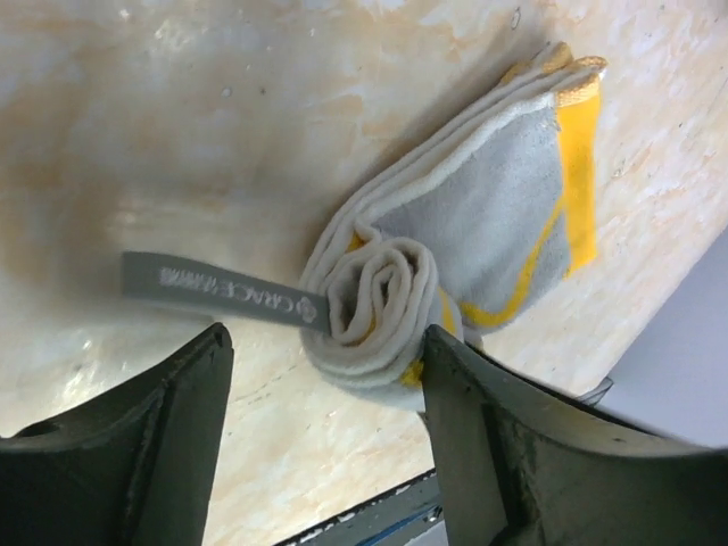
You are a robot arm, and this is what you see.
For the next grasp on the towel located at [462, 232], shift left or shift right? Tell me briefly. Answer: Confirmed: right.
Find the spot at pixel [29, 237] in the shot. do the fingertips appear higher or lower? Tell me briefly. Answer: The fingertips are lower in the shot.
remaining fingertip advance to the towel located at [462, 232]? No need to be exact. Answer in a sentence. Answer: That'd be 43 millimeters.
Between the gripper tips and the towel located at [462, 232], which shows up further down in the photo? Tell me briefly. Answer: In the photo, the gripper tips appear further down.
